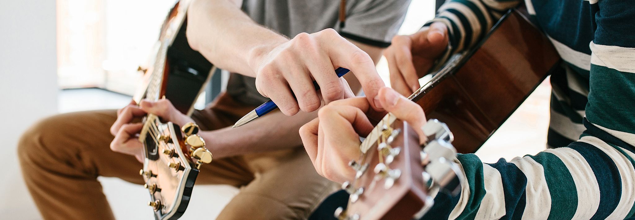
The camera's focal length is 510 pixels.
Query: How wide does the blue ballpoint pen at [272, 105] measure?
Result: 0.009 meters
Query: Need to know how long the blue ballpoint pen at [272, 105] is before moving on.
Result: 0.132 meters
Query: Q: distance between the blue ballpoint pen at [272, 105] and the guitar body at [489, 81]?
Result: 0.378 meters
